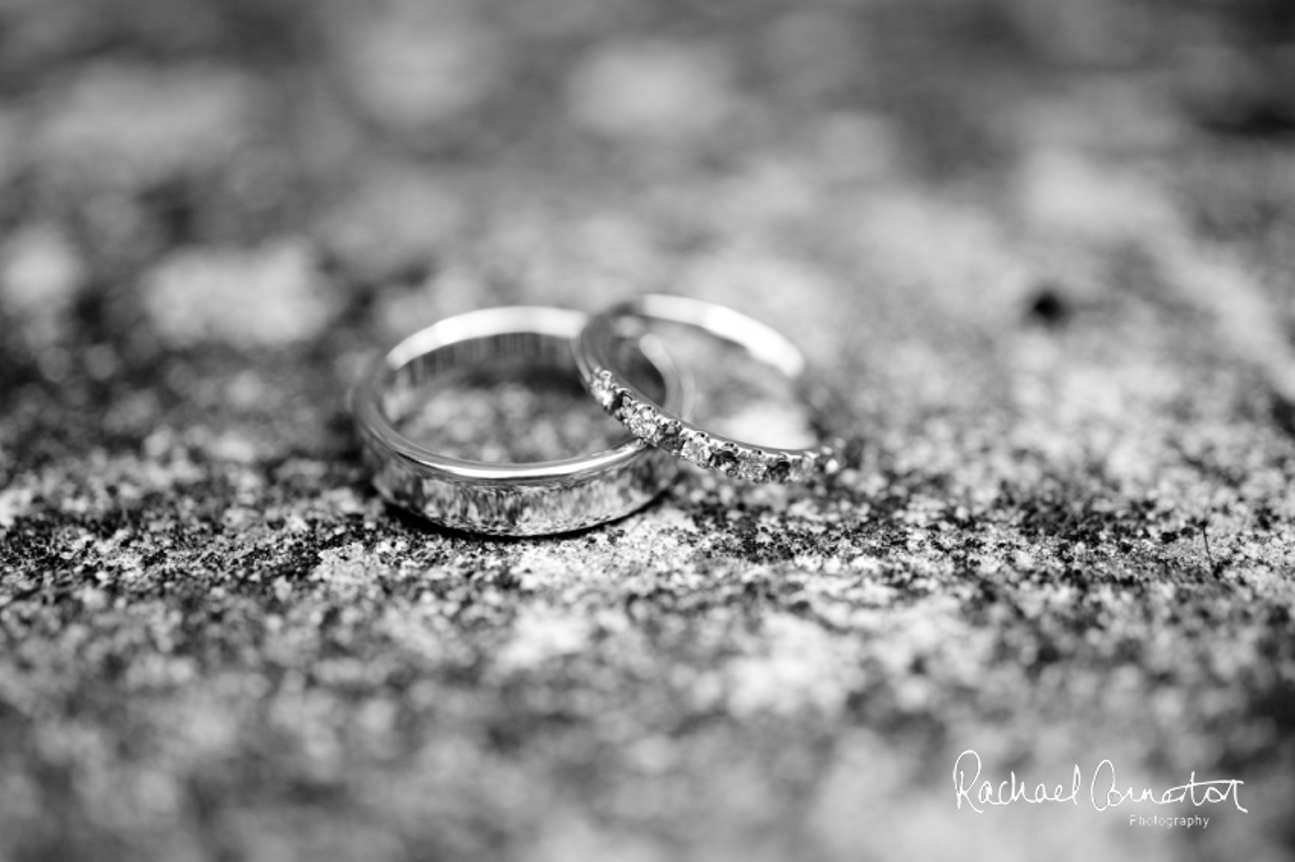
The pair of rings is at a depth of 90 millimetres.
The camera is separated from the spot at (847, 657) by 78 millimetres.
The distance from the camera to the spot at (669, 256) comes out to 118 millimetres.
